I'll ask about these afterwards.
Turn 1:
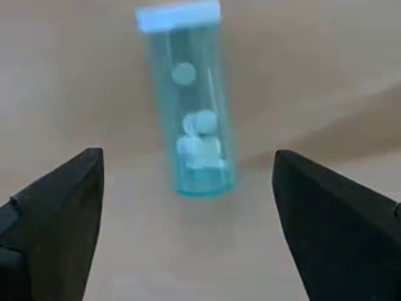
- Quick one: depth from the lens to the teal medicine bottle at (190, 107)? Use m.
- 0.147 meters.
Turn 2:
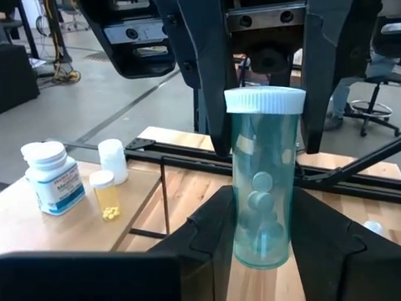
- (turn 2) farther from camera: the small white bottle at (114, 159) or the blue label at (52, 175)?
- The small white bottle is deeper.
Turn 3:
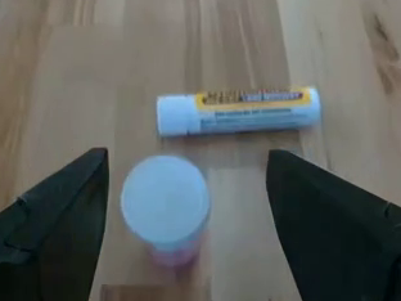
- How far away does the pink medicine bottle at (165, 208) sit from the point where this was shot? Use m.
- The camera is 0.121 meters from the pink medicine bottle at (165, 208).
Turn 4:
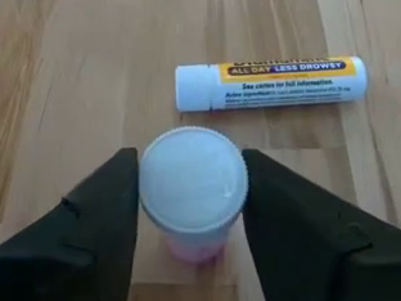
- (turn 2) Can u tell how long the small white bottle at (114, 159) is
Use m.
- It's 0.067 meters long.
